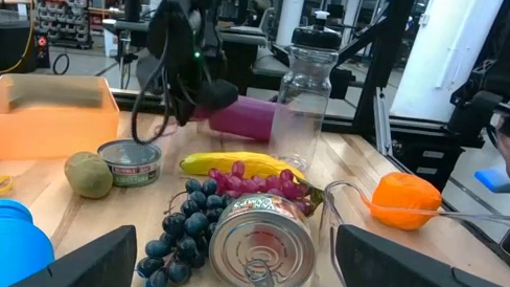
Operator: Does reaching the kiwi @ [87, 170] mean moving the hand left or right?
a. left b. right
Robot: a. left
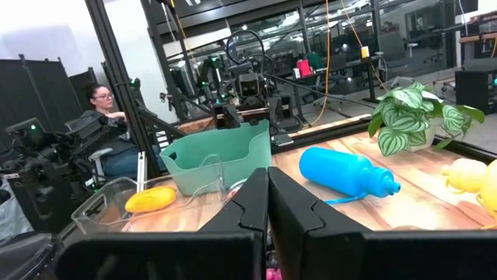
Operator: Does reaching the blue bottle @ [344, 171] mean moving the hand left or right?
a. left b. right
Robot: b. right
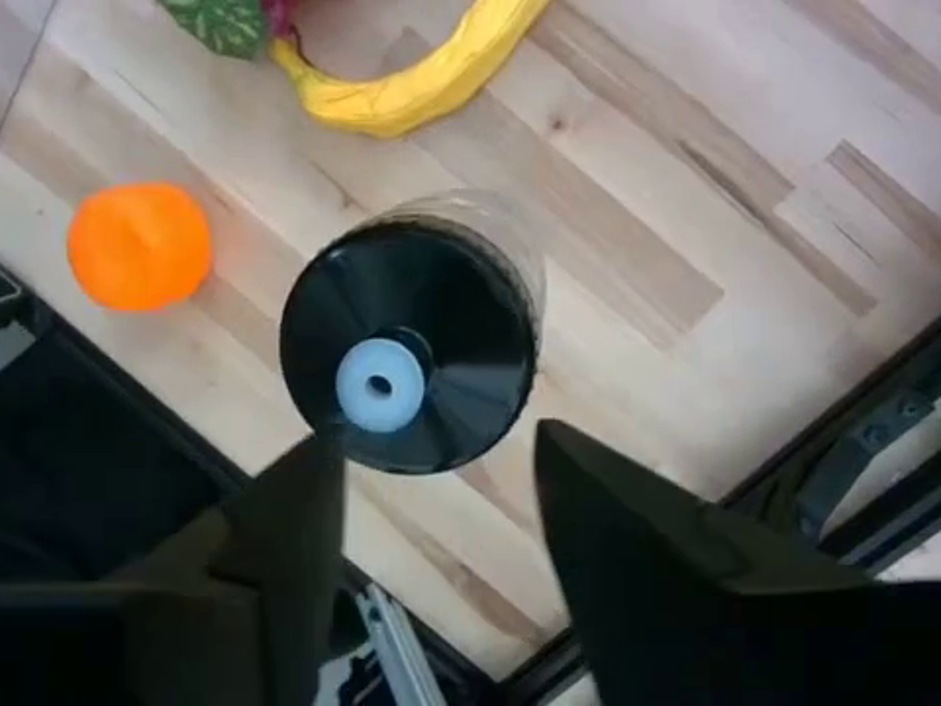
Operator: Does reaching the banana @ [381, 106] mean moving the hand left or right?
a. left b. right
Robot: a. left
